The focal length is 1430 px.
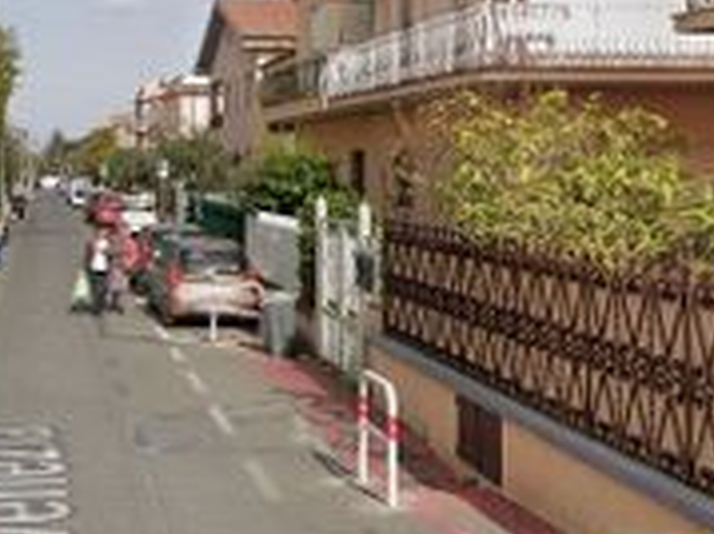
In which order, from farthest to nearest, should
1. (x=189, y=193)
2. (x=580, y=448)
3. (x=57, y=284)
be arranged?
(x=189, y=193), (x=57, y=284), (x=580, y=448)

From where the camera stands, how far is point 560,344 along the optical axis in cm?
1073

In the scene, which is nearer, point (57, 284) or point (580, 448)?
point (580, 448)

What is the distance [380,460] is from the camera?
13111 millimetres

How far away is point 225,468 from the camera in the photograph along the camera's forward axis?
12377mm

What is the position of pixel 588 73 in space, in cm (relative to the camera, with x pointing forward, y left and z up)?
(2117, -309, 271)

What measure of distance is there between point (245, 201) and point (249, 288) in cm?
853

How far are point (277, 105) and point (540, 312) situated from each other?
2509 centimetres

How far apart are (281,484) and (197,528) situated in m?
1.79

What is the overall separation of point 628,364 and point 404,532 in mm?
1977

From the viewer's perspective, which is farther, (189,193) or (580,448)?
(189,193)

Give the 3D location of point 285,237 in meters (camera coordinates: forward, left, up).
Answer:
(24.71, 1.26, 0.51)

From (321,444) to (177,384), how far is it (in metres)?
4.08

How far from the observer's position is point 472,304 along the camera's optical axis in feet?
42.3

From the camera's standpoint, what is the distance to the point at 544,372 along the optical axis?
11125mm

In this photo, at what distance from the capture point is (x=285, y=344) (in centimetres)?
2075

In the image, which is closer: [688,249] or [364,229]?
[688,249]

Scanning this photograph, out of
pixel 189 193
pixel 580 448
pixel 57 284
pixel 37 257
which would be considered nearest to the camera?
pixel 580 448

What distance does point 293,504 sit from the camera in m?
11.1

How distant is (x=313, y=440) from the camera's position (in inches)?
548

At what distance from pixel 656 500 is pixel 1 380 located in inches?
414

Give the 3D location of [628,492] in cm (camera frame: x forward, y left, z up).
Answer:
(929, -157, -136)

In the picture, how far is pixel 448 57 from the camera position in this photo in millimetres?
22499
